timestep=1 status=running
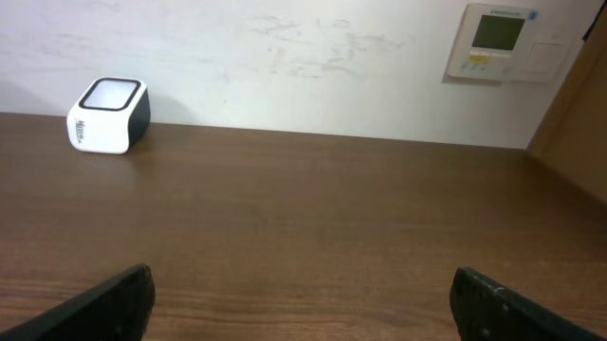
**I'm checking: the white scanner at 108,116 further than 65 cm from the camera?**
No.

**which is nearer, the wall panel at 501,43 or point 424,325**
Point 424,325.

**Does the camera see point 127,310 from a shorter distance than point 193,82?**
Yes.

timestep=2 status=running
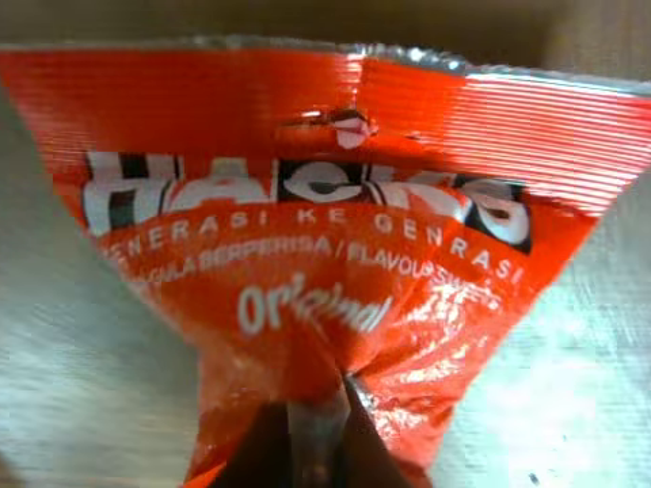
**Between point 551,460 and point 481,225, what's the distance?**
Approximately 8.9 cm.

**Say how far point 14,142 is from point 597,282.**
Approximately 15.6 cm.

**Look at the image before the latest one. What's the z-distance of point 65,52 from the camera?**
Approximately 54.5 cm.

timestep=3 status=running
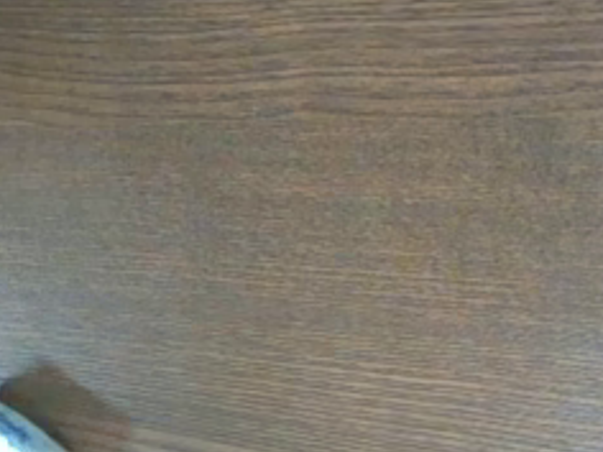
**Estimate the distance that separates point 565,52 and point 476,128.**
Approximately 4.0 cm.

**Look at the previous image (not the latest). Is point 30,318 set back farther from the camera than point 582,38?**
Yes.

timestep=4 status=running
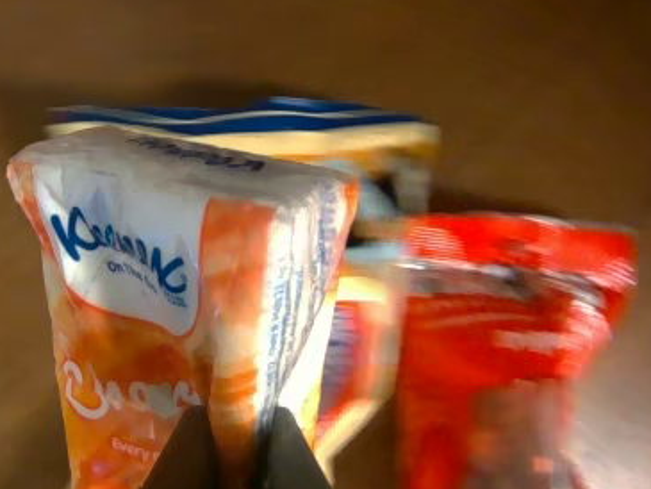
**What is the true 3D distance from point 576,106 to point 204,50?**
Approximately 18.3 cm.

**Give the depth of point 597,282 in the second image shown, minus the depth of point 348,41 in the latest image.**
-15.3 cm.

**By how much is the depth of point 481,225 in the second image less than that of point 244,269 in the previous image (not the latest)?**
23.9 cm.

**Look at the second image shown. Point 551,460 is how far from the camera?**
Approximately 13.8 cm.

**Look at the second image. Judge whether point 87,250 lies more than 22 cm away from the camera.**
No.

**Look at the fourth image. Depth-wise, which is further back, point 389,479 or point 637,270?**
Point 637,270.

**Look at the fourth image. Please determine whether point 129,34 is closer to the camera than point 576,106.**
Yes.

